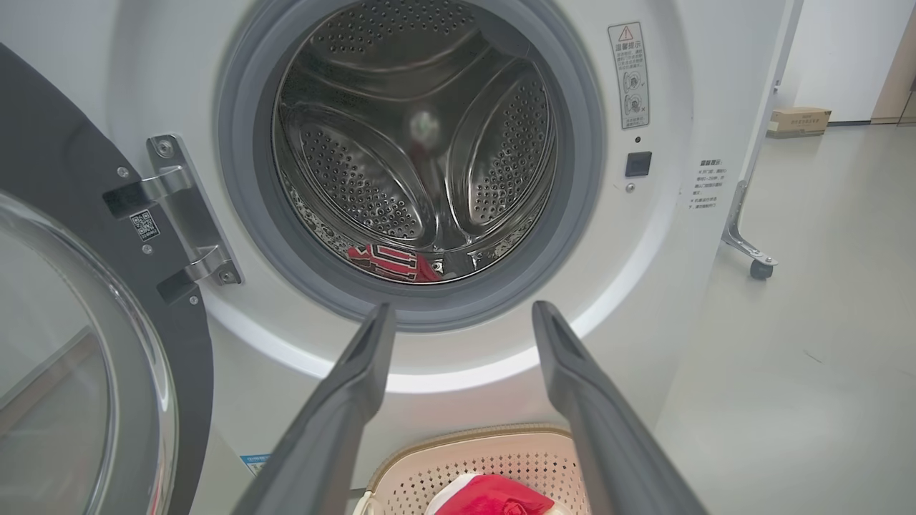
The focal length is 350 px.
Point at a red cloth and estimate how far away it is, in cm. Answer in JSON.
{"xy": [386, 262], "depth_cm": 39.8}
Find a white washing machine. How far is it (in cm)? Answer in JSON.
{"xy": [612, 109], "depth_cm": 29.4}
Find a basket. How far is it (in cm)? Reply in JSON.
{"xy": [526, 451], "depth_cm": 45.9}
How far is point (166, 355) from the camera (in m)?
0.267
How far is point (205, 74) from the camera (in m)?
0.261
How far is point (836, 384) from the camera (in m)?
0.760
